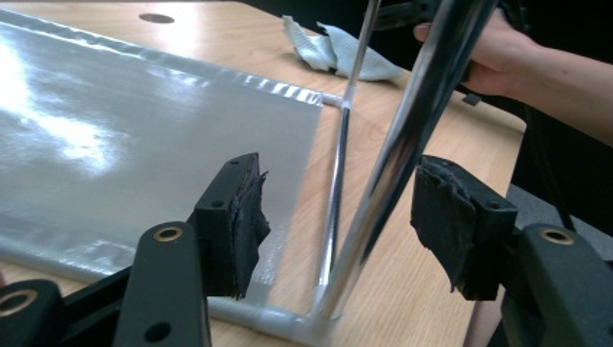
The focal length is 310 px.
By my estimate, the frame tube located at x=404, y=123 is 9.2 centimeters from the camera.
By my estimate, the surface at x=454, y=198 is 8.0 centimeters from the camera.
By my estimate, the surface at x=483, y=197 is 7.5 centimeters from the camera.
By my estimate, the surface at x=518, y=314 is 6.5 centimeters from the camera.
By my estimate, the surface at x=110, y=106 is 25.8 centimeters from the camera.
By my estimate, the surface at x=438, y=94 is 8.5 centimeters from the camera.
The estimated depth of the surface at x=136, y=20 from the camera is 44.3 centimeters.
The picture puts the surface at x=64, y=286 at a depth of 13.8 centimeters.
